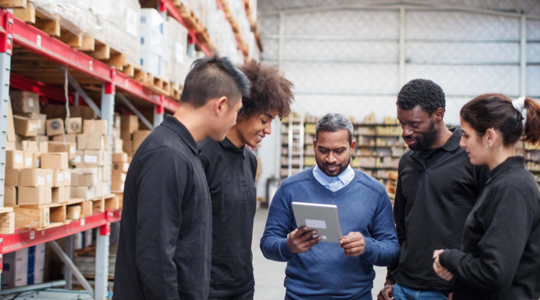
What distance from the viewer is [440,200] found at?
104 inches

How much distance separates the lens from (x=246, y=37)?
43.8 feet

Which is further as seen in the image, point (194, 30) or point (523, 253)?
point (194, 30)

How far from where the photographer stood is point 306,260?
2637mm

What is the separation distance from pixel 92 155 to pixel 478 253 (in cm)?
352

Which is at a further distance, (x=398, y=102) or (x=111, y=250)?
(x=111, y=250)

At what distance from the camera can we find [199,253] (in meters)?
1.90

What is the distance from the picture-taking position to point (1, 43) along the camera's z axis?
10.1 feet

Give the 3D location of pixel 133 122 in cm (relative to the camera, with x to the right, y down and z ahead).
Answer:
(-170, -34, 655)

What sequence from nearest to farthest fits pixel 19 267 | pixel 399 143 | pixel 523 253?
pixel 523 253, pixel 19 267, pixel 399 143

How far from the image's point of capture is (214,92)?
2.04 metres

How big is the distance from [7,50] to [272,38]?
17508 mm

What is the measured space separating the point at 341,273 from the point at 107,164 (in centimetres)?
301

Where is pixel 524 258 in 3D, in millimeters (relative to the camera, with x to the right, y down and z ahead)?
(946, 403, 2084)

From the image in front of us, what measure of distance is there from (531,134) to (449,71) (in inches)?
729

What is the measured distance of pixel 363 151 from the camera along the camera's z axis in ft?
63.9

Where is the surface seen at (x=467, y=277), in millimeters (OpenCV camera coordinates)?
(736, 475, 2083)

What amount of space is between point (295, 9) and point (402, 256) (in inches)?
722

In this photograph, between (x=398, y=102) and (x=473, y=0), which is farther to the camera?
(x=473, y=0)

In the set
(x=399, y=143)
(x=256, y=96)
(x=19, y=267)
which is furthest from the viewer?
(x=399, y=143)

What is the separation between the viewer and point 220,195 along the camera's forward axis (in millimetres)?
2416

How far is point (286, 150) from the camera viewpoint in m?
20.0

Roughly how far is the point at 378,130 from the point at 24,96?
1593 cm
